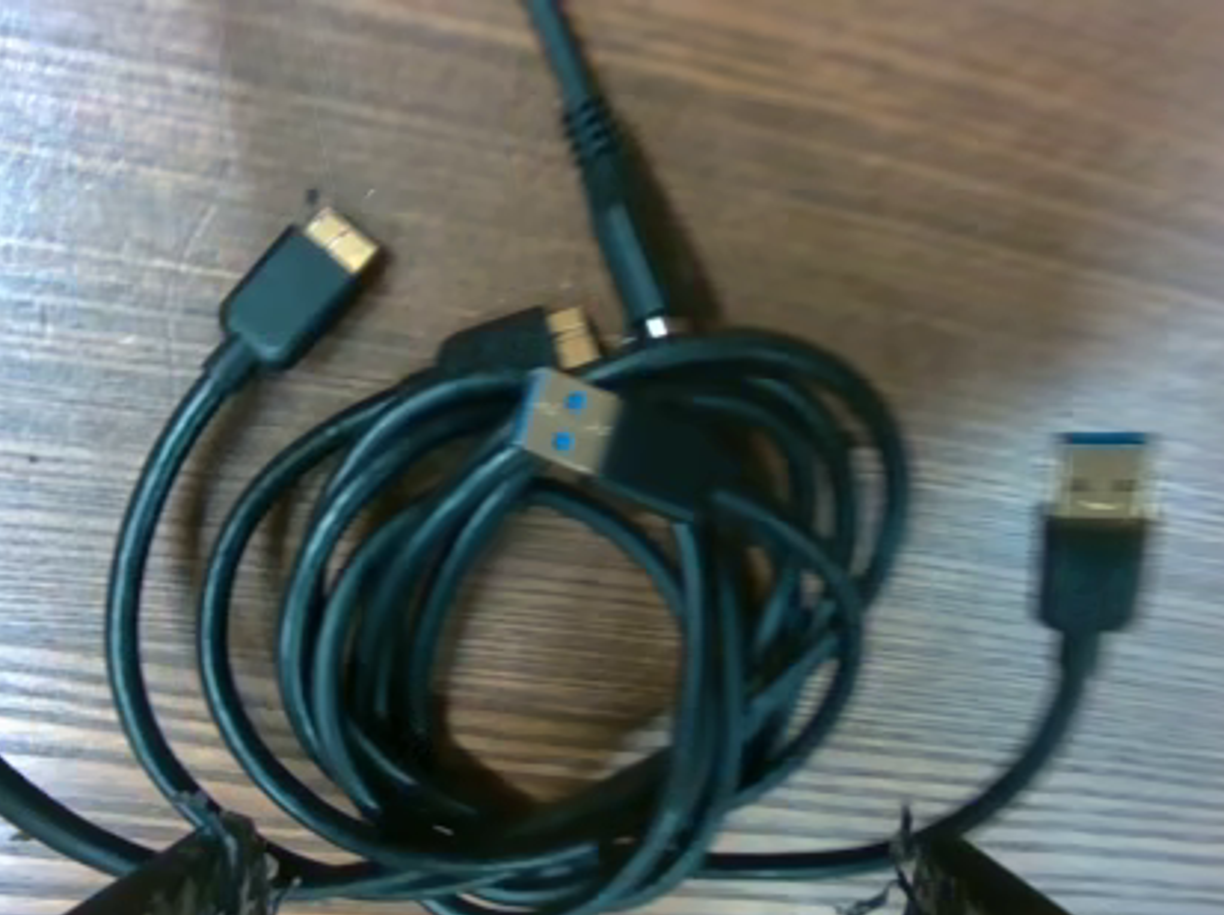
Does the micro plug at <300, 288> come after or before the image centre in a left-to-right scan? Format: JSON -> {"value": "before"}
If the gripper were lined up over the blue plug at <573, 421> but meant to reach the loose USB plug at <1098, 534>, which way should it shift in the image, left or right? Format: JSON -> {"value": "right"}
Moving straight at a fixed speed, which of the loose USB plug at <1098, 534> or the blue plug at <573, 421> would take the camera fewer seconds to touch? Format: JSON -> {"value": "the blue plug"}
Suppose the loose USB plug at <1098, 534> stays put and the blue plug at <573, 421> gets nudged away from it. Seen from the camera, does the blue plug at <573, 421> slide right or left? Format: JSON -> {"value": "left"}
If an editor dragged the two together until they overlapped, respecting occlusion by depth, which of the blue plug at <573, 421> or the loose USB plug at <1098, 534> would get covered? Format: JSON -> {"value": "the loose USB plug"}
